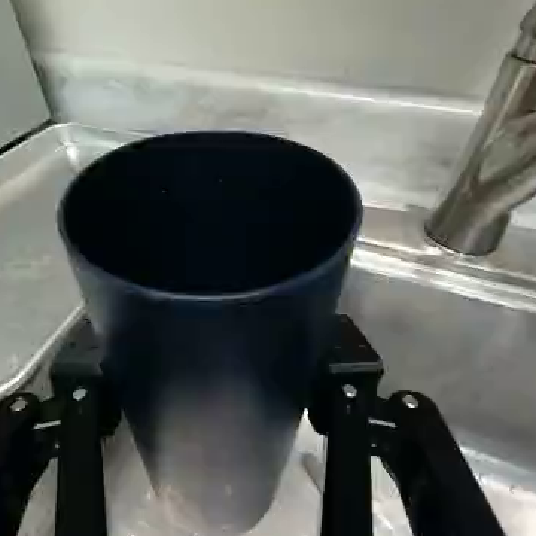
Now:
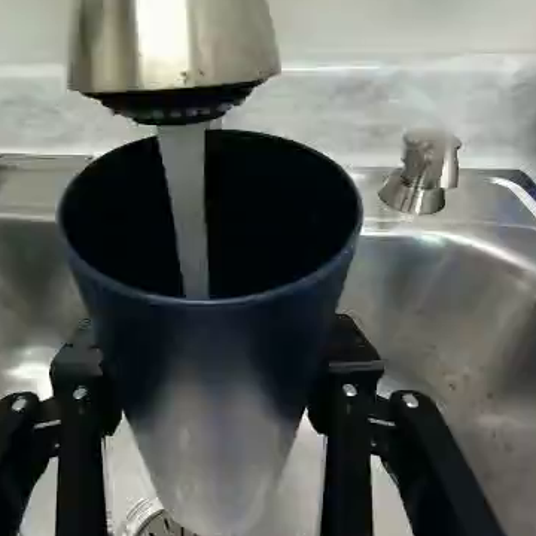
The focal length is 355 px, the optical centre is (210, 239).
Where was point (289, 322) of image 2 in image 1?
on the gripper
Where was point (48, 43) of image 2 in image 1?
[298, 60]
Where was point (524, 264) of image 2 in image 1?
out of view
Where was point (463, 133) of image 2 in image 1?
out of view
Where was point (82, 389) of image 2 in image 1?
on the gripper
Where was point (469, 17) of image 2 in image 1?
out of view
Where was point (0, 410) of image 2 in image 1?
on the gripper
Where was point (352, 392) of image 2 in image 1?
on the gripper
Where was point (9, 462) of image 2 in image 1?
on the gripper
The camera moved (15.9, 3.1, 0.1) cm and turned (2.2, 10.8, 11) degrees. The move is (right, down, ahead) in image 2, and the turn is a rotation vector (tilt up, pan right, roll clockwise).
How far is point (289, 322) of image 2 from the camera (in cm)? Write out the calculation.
Match in image 1: it moves with the camera, so can't triangulate
Depth by eye ≈ 7.5 cm
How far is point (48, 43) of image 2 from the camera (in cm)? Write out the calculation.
Match in image 1: (298, 60)
Lens distortion: small
Without the rotation = (298, 60) rotated by (-2.2, -10.8, -11) degrees = (196, 73)
Disparity in x = 196 − 48 = 148 px
Pixels from centre = 196 − 210 = -14 px
Depth = (focal length × move right − pixels from centre × move ahead) / disparity = (355 × 15.9 − (-14) × 0.1) / 148 = (5644.5 − (-1.4)) / 148 = 5645.9 / 148 = 38.1 cm
